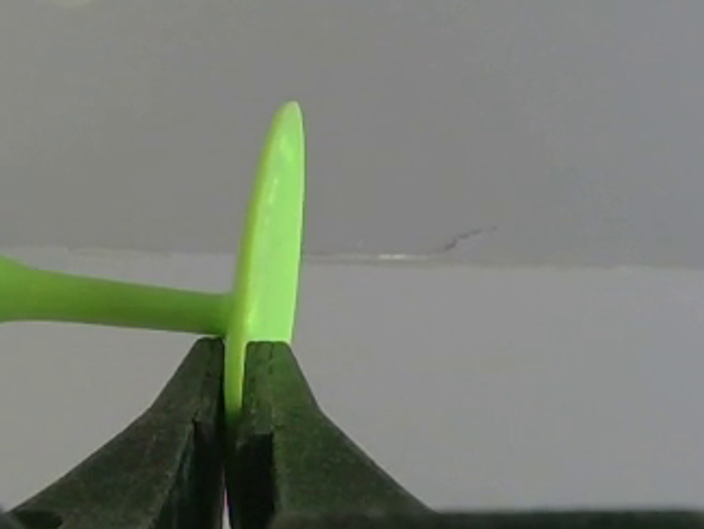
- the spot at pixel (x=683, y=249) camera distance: 527 millimetres.
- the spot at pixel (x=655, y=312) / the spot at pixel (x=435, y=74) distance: 203 millimetres.
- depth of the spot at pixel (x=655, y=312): 527 millimetres.
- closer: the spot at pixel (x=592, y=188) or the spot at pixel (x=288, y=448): The spot at pixel (x=288, y=448).
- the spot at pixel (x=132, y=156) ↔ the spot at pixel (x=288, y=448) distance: 455 millimetres.
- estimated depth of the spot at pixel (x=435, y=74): 450 millimetres.
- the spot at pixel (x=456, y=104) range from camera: 464 millimetres.
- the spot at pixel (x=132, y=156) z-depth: 518 millimetres.
